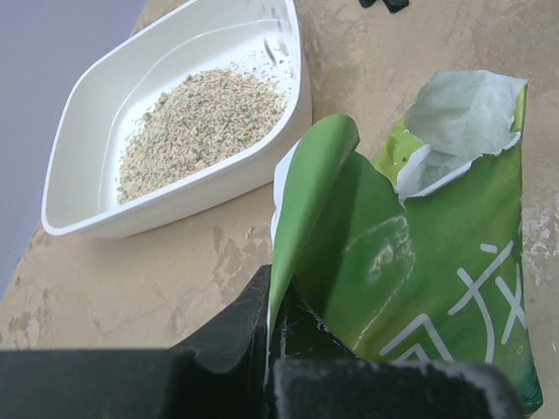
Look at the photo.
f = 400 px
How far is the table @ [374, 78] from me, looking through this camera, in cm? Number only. 40.8
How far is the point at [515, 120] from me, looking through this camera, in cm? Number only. 16.1
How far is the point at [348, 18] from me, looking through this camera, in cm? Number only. 46.2
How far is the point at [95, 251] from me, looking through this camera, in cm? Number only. 52.8
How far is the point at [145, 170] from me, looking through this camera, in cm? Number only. 52.3
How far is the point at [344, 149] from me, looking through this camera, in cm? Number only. 11.7
